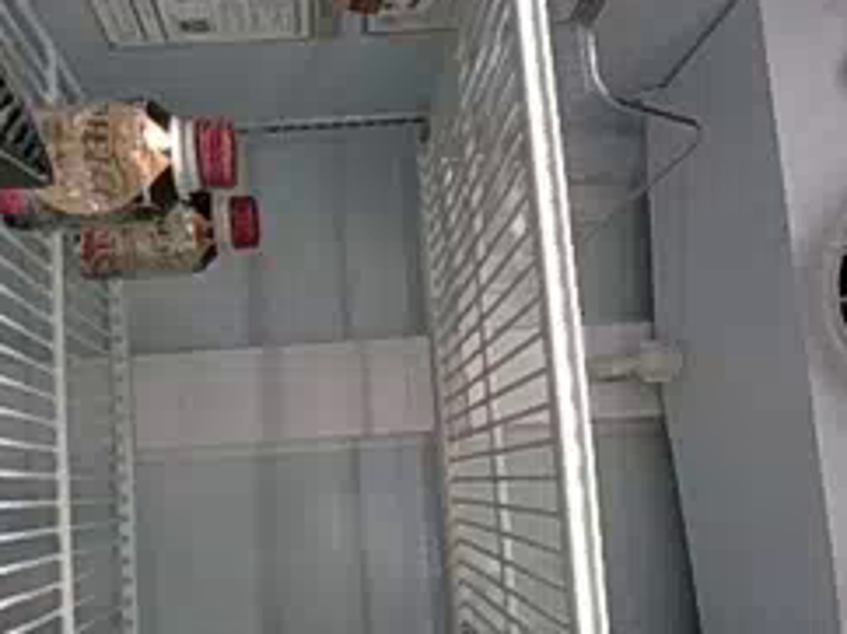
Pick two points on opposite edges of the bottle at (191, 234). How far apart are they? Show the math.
True size: about 12.7 cm
Opposite edges: (81, 267), (255, 216)
Size in the image = sqrt((255 - 81)^2 + (267 - 216)^2) = 181 px
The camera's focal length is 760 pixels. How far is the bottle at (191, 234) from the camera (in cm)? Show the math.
Distance from the camera = focal length * true size / size in the image = 760 * 12.7 / 181 = 53.3 cm
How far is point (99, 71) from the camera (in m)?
0.56
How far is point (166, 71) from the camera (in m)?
0.56
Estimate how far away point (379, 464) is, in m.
0.67
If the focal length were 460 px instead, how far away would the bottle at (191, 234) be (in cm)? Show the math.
Distance from the camera = focal length * true size / size in the image = 460 * 12.7 / 181 = 32.3 cm
